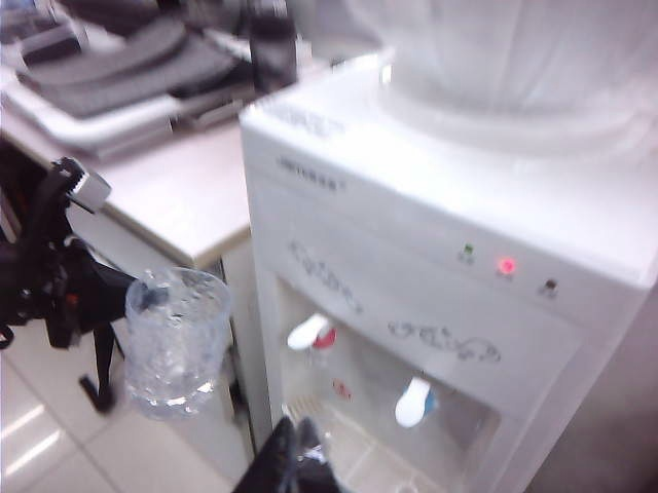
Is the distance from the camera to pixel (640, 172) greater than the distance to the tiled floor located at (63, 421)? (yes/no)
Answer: no
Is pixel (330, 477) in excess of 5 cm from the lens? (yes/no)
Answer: yes
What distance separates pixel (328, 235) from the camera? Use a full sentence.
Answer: The scene depth at pixel (328, 235) is 35.8 cm.
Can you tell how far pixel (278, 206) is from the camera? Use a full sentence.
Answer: The camera is separated from pixel (278, 206) by 38.4 cm.
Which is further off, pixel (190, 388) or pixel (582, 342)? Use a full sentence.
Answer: Comparing how far pixel (190, 388) and pixel (582, 342) are from the camera, the farther is pixel (190, 388).
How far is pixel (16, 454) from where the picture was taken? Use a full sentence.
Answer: The depth of pixel (16, 454) is 111.3 cm.
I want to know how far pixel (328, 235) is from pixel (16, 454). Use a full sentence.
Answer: The actual distance between pixel (328, 235) and pixel (16, 454) is close to 118.2 cm.
